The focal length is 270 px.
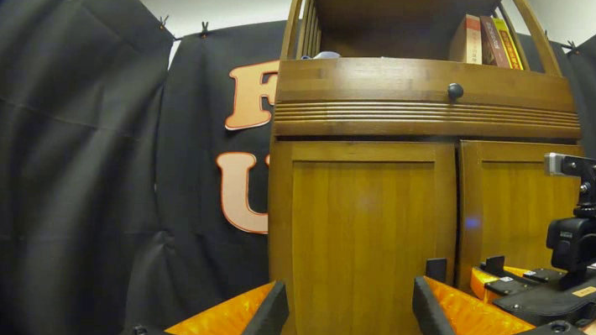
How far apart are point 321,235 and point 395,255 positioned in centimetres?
11.0

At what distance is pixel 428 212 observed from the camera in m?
0.341

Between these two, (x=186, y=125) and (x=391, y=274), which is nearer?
(x=391, y=274)

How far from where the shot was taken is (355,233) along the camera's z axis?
1.172 ft

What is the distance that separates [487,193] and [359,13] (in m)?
0.712

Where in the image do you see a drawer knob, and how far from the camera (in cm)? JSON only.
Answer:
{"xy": [455, 91], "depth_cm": 33.4}

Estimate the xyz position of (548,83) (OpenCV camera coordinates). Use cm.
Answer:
(44.5, -17.6, 30.4)

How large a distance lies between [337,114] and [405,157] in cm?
12.1

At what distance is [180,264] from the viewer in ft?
2.947

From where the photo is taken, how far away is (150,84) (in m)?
0.906

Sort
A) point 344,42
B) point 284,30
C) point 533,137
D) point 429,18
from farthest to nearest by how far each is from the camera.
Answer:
1. point 284,30
2. point 344,42
3. point 429,18
4. point 533,137

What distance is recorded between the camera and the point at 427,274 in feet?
0.994

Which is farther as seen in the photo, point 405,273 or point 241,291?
point 241,291

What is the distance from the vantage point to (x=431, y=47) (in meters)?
0.718

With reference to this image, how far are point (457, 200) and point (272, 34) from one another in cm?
99.5

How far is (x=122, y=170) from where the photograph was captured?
756mm

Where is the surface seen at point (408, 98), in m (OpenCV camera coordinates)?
(0.161, -0.117, 0.362)

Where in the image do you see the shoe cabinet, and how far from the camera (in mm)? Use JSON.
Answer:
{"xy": [425, 107], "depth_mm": 354}

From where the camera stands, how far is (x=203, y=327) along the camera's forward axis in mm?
92
